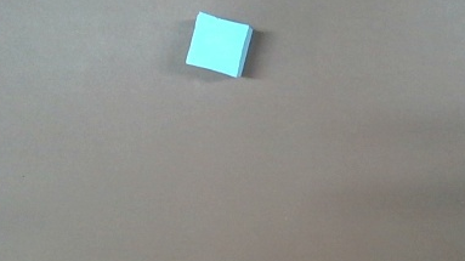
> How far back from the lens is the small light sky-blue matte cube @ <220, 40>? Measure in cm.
53.1
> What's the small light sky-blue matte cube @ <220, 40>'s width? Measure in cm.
6.3
